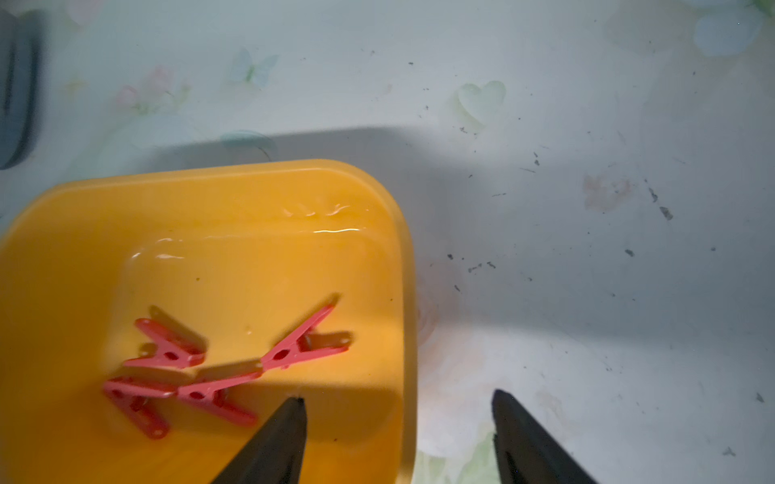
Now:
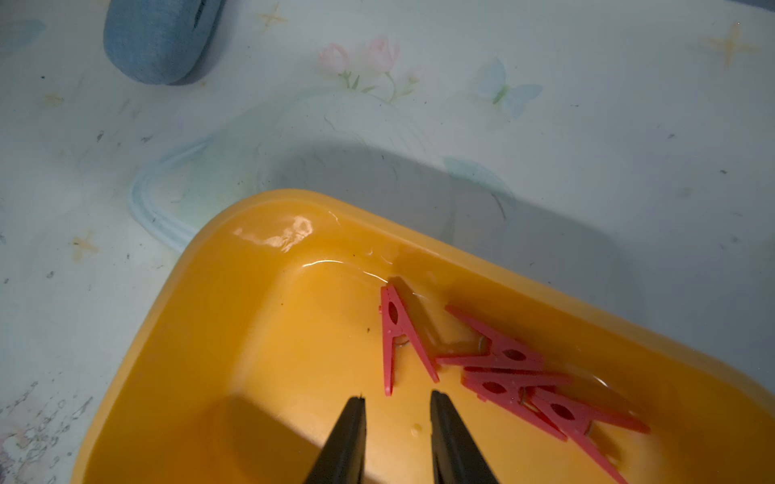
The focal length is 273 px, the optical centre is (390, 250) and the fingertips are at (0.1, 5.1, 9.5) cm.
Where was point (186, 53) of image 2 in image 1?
[5, 137]
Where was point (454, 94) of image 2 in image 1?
[218, 87]
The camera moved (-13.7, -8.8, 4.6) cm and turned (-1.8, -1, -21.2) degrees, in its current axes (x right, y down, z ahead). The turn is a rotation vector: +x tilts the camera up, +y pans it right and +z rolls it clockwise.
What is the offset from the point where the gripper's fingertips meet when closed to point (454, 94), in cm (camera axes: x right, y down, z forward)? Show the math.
Same point in image 1: (218, 87)
Lens distortion: small
Without the rotation = (218, 87) rotated by (1.8, 1, 21.2) degrees = (293, 25)
Disparity in x = 293 − 454 = -161 px
Pixels from centre = 293 − 390 = -97 px
Depth = (focal length × move right − pixels from centre × move ahead) / disparity = (273 × (-13.7) − (-97) × 4.6) / (-161) = (-3740.1 − (-446.2)) / (-161) = -3293.9 / (-161) = 20.5 cm
Right of the camera ≈ 4.8 cm
Down from the camera ≈ -11.0 cm
From the fingertips = (right, down, depth) − fingertips = (4.8, -11.0, 20.5) − (0.1, 5.1, 9.5) = (4.7, -16.1, 11.0) cm
Would the fingertips close on that exact spot? no
